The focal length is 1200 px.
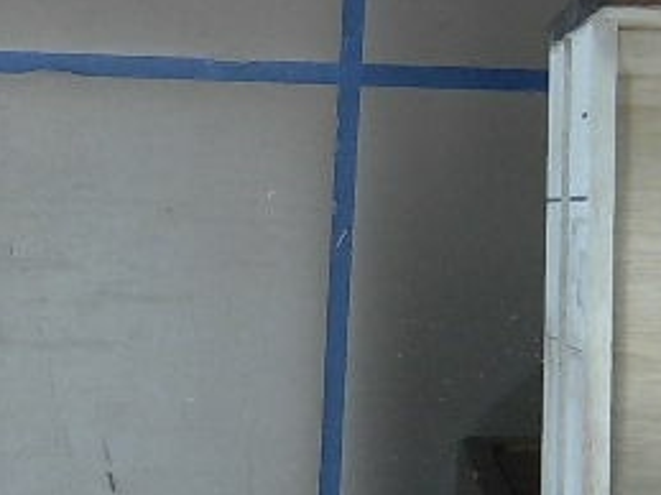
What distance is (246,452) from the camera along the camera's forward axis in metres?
0.55

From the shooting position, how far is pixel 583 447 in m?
0.39

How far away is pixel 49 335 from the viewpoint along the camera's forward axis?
537mm

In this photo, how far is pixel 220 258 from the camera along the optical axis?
53.4 cm

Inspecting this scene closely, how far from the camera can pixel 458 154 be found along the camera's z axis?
53.0 centimetres

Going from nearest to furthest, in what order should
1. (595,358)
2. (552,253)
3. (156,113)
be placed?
1. (595,358)
2. (552,253)
3. (156,113)

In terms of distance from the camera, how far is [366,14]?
20.49 inches

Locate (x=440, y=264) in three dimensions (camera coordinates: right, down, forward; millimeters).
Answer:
(49, 7, 537)

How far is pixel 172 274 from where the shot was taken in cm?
53.4

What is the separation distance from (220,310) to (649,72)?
0.713 feet

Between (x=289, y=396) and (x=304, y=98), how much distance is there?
0.14 meters

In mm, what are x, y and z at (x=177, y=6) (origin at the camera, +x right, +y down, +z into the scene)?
(-67, -106, 518)

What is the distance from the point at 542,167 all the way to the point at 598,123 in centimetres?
15.1

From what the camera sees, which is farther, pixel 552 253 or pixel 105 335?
pixel 105 335

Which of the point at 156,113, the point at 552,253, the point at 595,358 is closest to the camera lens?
the point at 595,358

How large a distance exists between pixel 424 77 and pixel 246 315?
13.2cm

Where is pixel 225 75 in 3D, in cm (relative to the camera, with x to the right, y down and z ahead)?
(-4.6, -7.6, 52.2)

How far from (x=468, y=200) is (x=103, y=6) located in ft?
0.60

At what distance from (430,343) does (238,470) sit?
0.10m

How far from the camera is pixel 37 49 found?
0.52m

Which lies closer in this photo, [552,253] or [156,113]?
[552,253]

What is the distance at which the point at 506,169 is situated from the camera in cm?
53.2
